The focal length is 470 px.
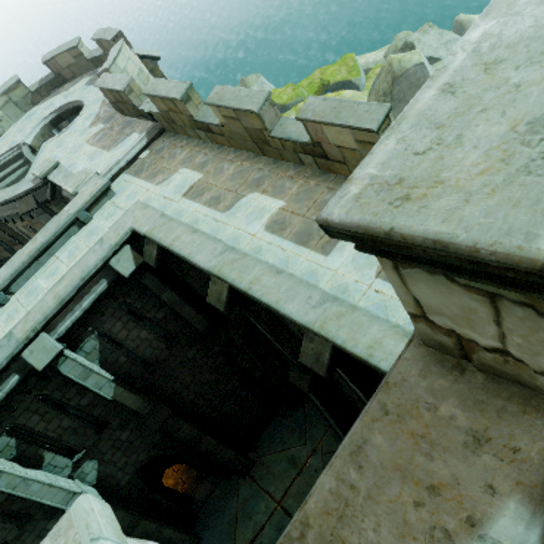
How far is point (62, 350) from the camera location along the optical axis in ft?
42.8

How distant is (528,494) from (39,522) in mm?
17397

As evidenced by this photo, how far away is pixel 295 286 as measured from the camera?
9.28m

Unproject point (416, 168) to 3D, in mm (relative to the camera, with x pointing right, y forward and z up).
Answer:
(348, 1083, 249)

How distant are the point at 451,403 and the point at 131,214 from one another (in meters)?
13.4

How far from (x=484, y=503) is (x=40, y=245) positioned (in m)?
16.2

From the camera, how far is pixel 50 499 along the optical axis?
1479 cm

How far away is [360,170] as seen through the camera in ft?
4.02

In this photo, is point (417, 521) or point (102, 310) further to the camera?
point (102, 310)

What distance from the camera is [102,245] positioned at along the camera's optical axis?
1368cm

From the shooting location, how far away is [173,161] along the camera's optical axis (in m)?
16.0

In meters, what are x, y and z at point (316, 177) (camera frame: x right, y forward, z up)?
(1.18, 11.92, 2.45)

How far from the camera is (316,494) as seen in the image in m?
1.62

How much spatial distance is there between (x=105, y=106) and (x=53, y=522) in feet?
51.8

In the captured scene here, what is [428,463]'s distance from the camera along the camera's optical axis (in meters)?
1.44

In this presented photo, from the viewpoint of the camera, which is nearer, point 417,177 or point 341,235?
point 417,177

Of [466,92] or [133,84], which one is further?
[133,84]

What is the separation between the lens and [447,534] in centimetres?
129

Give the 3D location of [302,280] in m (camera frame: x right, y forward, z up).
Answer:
(0.65, 9.27, -0.15)

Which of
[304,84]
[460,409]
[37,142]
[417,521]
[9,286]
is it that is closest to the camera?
[417,521]

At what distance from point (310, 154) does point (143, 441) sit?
37.1 feet

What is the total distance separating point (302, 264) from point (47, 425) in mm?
9254

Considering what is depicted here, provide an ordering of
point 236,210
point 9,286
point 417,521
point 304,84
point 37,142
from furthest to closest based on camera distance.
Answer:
point 304,84, point 37,142, point 9,286, point 236,210, point 417,521
